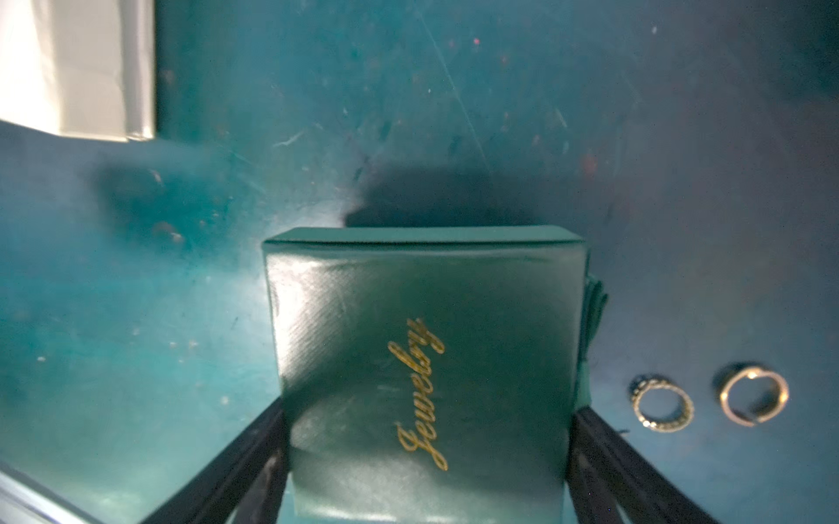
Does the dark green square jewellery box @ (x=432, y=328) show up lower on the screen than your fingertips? no
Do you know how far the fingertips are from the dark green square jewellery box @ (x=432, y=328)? 4 cm
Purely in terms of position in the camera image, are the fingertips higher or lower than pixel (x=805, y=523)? higher
